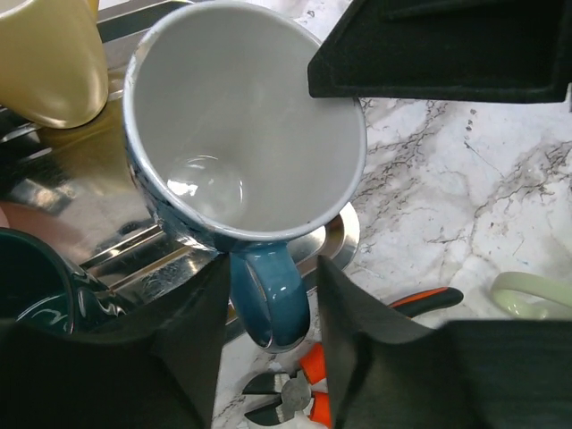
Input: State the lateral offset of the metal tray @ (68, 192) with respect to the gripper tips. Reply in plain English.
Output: For the metal tray @ (68, 192): 14.0cm to the left.
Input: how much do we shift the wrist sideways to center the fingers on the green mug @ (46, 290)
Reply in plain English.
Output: Maybe 12.8cm to the left.
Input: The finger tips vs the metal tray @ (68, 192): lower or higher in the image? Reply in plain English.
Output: The finger tips are lower in the image.
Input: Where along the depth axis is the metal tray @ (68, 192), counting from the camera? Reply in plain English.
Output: Approximately 23.2cm.
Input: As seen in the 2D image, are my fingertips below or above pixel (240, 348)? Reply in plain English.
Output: The fingertips appear above pixel (240, 348) in the 2D image.
